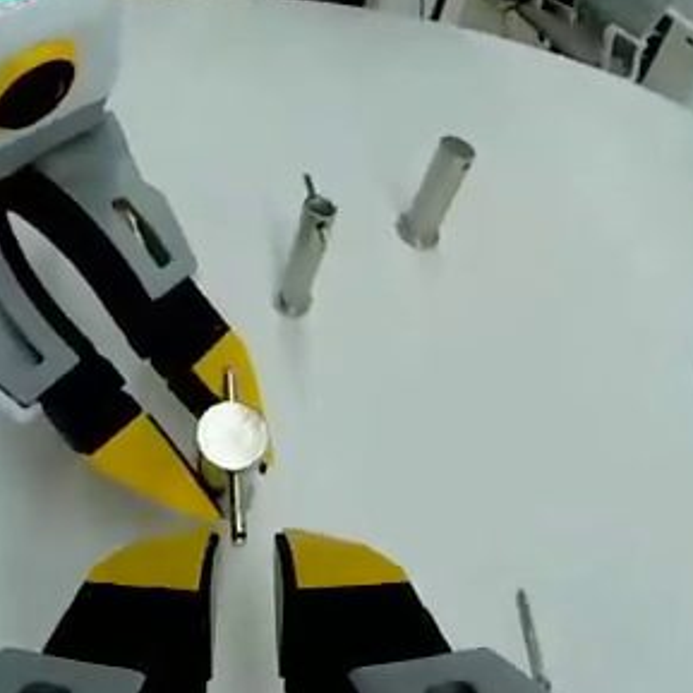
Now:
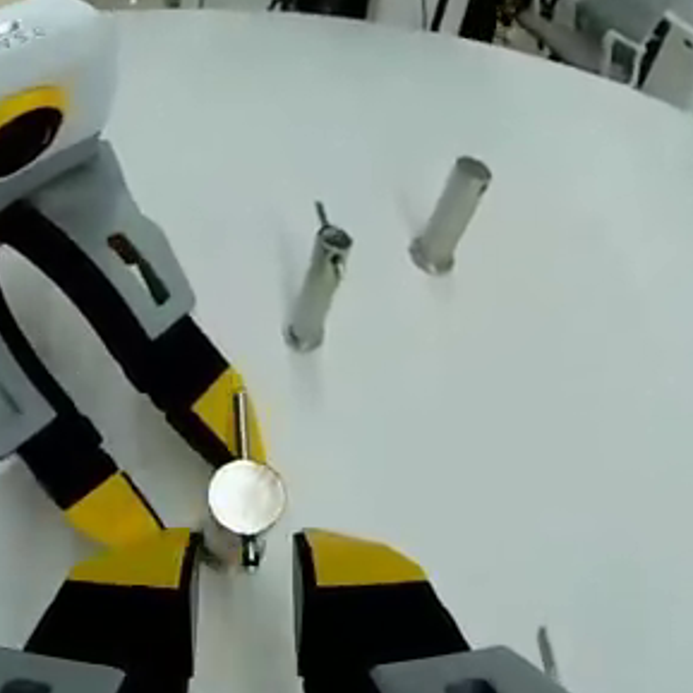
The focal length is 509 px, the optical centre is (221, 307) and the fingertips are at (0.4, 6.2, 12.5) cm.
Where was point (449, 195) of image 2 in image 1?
[434, 173]
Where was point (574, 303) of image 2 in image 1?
[558, 283]
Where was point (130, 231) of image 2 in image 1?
[133, 196]
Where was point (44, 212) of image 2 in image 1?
[51, 177]
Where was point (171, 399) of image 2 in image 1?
[172, 363]
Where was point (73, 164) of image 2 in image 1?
[78, 131]
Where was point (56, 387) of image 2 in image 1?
[77, 333]
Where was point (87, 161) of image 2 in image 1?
[92, 129]
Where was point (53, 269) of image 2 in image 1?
[58, 236]
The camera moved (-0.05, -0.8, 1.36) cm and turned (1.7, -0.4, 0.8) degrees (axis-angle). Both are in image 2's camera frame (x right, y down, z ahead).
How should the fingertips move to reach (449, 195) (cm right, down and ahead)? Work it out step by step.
In image 1: (434, 173)
Lens distortion: too large to triangulate
Depth by eye ~ 22.7 cm
Right of the camera ~ 11.2 cm
Down from the camera ~ -5.5 cm
Offset = (right, down, depth) - fingertips = (11.2, -5.5, 22.7) - (0.4, 6.2, 12.5) = (10.8, -11.7, 10.2) cm
Is that point where the fingertips would close? no
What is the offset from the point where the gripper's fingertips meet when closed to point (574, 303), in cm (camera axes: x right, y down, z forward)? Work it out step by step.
In image 1: (558, 283)
Lens distortion: too large to triangulate
Depth by eye ~ 25.3 cm
Right of the camera ~ 21.2 cm
Down from the camera ~ -0.3 cm
Offset = (right, down, depth) - fingertips = (21.2, -0.3, 25.3) - (0.4, 6.2, 12.5) = (20.8, -6.5, 12.8) cm
Is that point where the fingertips would close? no
